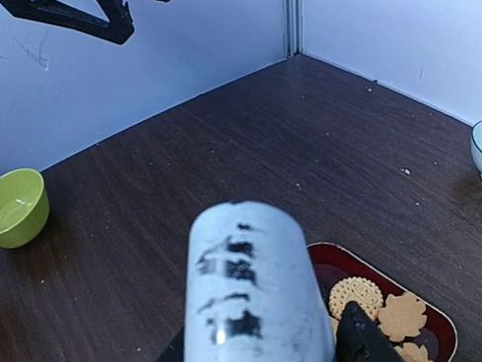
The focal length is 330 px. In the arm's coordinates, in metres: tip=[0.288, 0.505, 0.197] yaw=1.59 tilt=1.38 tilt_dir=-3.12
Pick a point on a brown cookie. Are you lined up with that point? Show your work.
Brown cookie: at (402, 318)
Spot straight below the gripper: (278, 317)
Gap right in the image ≈ 0.093 m
Gap up in the image ≈ 0.062 m
Image right, in the arm's axes = (cos(yaw), sin(yaw)) = (cos(1.59), sin(1.59)) = (-0.019, 1.000)
Image up, in the arm's axes = (-sin(yaw), cos(yaw)) = (-1.000, -0.019)
Move = gap right × image right + gap up × image up = 0.093 × (-0.019, 1.000) + 0.062 × (-1.000, -0.019) = (-0.064, 0.092) m
Goal = tip + move = (0.288, 0.505) + (-0.064, 0.092) = (0.224, 0.597) m
Length of the move = √((-0.064)² + 0.092²) = 0.112 m
Lined up (within 0.02 m)? 0.112 ≥ 0.02, so no
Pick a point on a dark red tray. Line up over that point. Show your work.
Dark red tray: at (334, 264)
Spot straight below the gripper: (278, 317)
Gap right in the image ≈ 0.045 m
Gap up in the image ≈ 0.130 m
Image right, in the arm's axes = (cos(yaw), sin(yaw)) = (cos(1.59), sin(1.59)) = (-0.019, 1.000)
Image up, in the arm's axes = (-sin(yaw), cos(yaw)) = (-1.000, -0.019)
Move = gap right × image right + gap up × image up = 0.045 × (-0.019, 1.000) + 0.130 × (-1.000, -0.019) = (-0.131, 0.043) m
Goal = tip + move = (0.288, 0.505) + (-0.131, 0.043) = (0.157, 0.548) m
Length of the move = √((-0.131)² + 0.043²) = 0.138 m
Lined up to begin with (within 0.02 m)? 0.138 ≥ 0.02, so no
